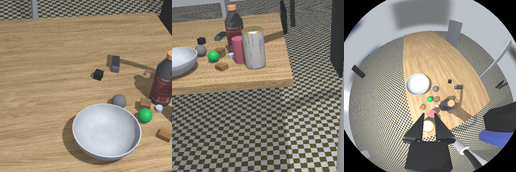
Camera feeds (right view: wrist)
Q: distance from camera to the cap located at [436, 105] (cm)?
A: 38.4 centimetres.
Q: Can you tell me which is farther away, the block located at [422, 107] or the cylinder located at [431, 113]?
A: The block.
Q: i need the depth for the ball located at [429, 99]
I need it in cm.
A: 37.5 centimetres.
Q: What's the as-the-crow-flies distance from the can located at [428, 125] to the block located at [422, 107] (cm)?
A: 14.9 centimetres.
